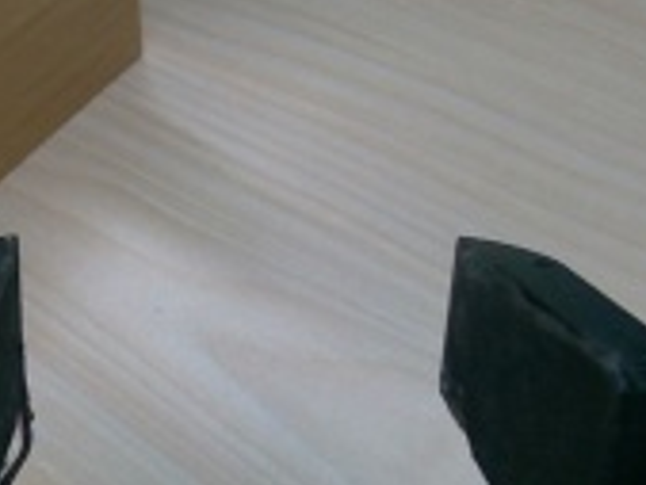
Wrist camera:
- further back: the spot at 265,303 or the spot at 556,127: the spot at 556,127
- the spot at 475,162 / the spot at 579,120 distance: 41 millimeters
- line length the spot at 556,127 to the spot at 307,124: 79 millimeters
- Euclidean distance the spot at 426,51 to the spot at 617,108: 64 millimeters
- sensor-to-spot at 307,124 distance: 271 millimeters
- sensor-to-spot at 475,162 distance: 269 millimeters
